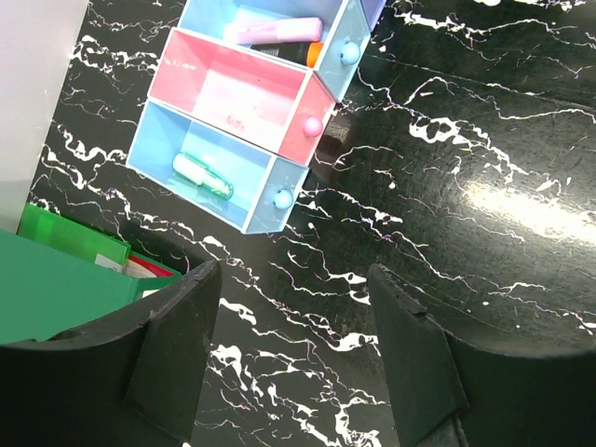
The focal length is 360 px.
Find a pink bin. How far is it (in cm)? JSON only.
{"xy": [272, 102], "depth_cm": 39.4}
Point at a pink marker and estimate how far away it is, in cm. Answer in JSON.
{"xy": [289, 30], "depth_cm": 37.1}
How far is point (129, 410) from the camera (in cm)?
7.2
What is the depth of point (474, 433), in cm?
6.9
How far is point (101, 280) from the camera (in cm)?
36.6
